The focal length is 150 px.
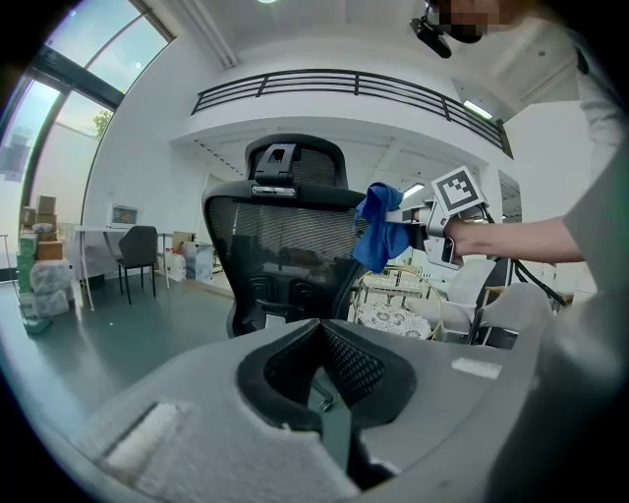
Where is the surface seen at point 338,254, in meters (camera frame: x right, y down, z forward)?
(0.063, 0.017, 0.415)

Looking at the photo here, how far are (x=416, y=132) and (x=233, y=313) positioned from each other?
2.392 metres

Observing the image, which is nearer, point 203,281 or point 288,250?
point 288,250

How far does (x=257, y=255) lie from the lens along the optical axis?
445 mm

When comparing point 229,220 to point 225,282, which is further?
point 225,282

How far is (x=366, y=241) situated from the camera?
1.129 ft

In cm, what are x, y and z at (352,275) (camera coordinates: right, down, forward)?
(10.6, 7.9, 42.8)

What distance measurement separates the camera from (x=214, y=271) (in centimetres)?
332.5

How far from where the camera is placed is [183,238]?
8.204ft

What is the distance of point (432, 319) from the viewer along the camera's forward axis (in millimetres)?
867

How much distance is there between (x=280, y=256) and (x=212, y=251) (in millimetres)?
3191

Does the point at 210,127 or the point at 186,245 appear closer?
the point at 210,127

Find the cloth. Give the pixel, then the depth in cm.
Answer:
(378,233), 33.0 cm

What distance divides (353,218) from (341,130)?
2.321 meters

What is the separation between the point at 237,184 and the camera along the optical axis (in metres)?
0.318

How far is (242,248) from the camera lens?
0.433 meters

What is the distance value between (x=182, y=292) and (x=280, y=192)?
2.438m

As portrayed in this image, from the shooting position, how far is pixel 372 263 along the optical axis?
34.2cm
